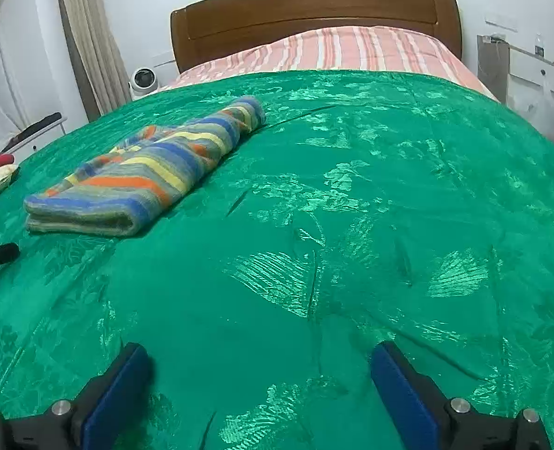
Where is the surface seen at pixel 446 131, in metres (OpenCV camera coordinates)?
(0.211, -0.122, 0.300)

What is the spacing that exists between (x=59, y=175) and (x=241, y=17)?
1765 mm

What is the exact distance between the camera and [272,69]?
49.25 inches

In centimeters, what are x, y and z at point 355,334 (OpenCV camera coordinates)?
(3.1, 4.2, 10.3)

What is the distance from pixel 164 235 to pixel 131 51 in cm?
258.6

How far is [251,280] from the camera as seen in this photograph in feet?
0.433

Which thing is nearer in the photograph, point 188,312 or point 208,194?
point 188,312

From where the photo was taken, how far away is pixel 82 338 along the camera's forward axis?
109mm

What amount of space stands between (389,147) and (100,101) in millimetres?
2410

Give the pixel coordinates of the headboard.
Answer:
(315, 10)

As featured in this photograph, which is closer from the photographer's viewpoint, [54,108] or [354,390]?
[354,390]

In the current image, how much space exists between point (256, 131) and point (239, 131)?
3.4 cm

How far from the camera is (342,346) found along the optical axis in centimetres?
10.0

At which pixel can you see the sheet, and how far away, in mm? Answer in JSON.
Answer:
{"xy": [348, 50], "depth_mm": 1196}

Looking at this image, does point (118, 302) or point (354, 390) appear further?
point (118, 302)

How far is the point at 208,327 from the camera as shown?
4.40 inches

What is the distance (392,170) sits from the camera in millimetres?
214

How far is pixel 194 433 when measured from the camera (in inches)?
2.90

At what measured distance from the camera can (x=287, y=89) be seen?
0.585 metres
